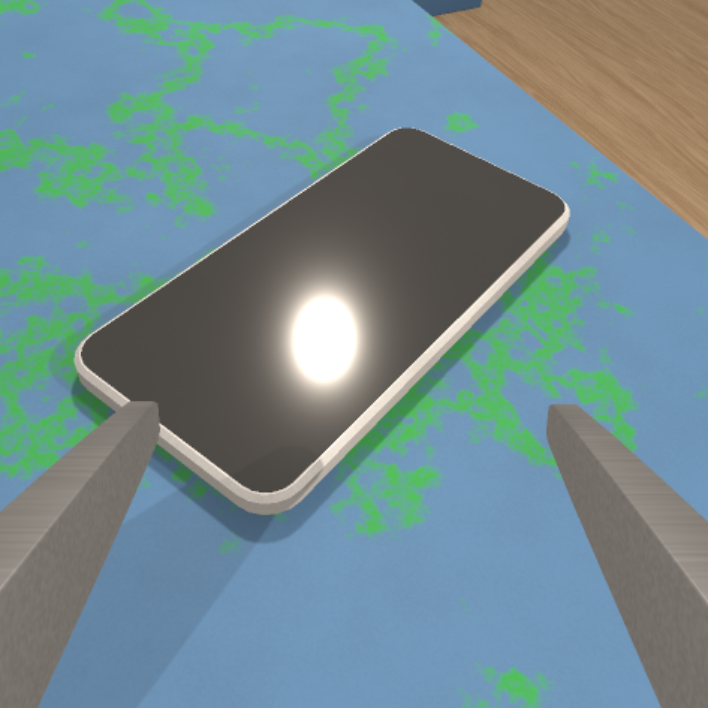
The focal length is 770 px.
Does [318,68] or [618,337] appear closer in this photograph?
[618,337]

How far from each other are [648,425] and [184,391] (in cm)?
12.3

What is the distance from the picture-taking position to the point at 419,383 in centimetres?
21.2

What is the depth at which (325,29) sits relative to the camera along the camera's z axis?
34.6cm

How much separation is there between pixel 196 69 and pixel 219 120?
3.9 centimetres

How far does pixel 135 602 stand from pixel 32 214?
14.0 cm

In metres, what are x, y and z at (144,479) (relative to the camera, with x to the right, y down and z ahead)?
(-0.050, 0.030, 0.187)

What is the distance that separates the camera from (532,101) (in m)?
0.315

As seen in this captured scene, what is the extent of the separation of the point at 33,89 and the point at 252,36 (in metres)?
0.095

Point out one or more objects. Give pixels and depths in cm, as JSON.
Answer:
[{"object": "phone", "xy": [322, 315], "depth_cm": 21.6}]

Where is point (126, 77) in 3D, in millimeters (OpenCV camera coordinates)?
(-91, -111, 309)

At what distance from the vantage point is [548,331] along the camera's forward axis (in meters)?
0.228

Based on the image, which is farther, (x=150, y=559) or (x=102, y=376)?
(x=102, y=376)

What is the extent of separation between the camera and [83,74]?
30.8cm

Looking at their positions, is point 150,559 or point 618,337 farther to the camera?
point 618,337

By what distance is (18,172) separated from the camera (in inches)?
10.39

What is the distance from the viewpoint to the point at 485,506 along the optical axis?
18.7 centimetres

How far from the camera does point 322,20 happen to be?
352mm
